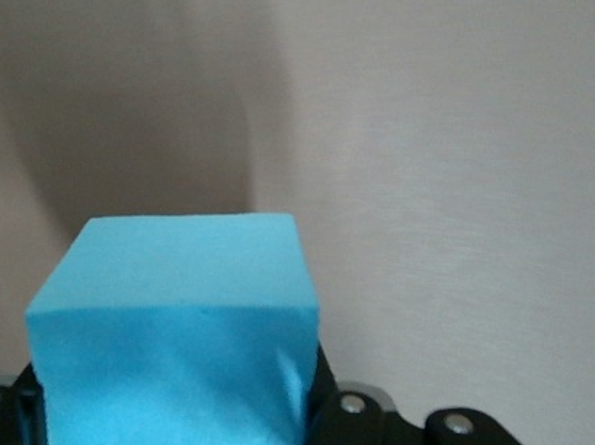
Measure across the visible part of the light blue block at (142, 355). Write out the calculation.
True size: about 6.0 cm
Edge pixels: (32, 355), (314, 355)
Apparent size = 314 - 32 = 282 px
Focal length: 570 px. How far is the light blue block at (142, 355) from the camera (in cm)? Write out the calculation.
Depth = focal length * true size / apparent size = 570 * 6.0 / 282 = 12.1 cm
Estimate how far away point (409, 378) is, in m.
0.218
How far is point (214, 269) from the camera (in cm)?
13.0
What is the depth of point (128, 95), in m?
0.196
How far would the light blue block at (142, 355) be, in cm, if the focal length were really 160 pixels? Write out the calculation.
Depth = focal length * true size / apparent size = 160 * 6.0 / 282 = 3.4 cm
